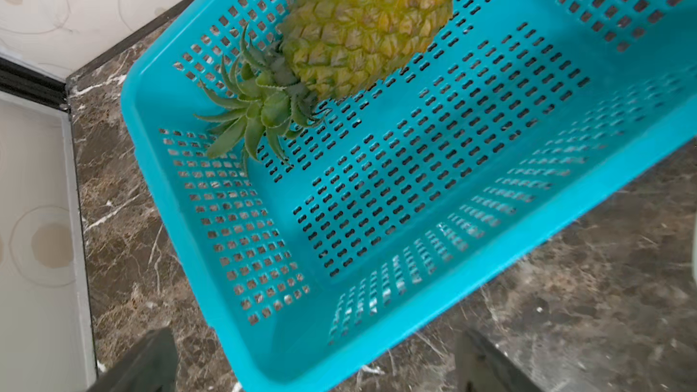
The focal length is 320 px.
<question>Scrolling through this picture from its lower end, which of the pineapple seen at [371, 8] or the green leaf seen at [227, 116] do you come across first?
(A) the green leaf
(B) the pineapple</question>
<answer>A</answer>
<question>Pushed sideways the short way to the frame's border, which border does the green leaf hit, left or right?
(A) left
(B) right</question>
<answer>A</answer>
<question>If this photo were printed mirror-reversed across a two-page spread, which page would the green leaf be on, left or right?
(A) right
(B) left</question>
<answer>A</answer>
